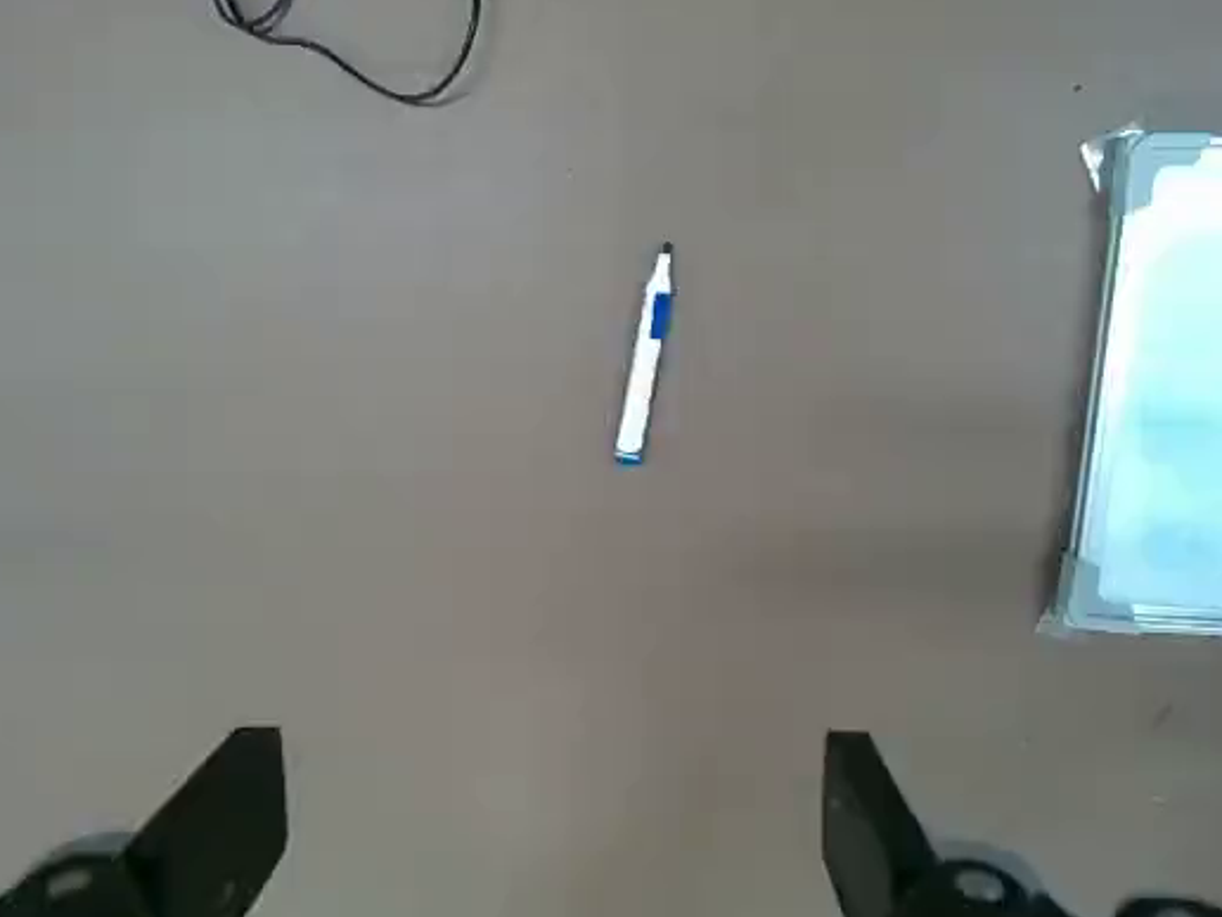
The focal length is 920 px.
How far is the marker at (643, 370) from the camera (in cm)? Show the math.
Physical size ≈ 13.4 cm
Edge pixels: (626, 462), (668, 245)
Apparent size = √((668 − 626)² + (462 − 245)²) = 221 px
Depth = focal length × physical size / apparent size = 920 × 13.4 / 221 = 55.8 cm
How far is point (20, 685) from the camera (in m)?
0.63
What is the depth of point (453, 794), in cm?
62.2
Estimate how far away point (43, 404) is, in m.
0.60
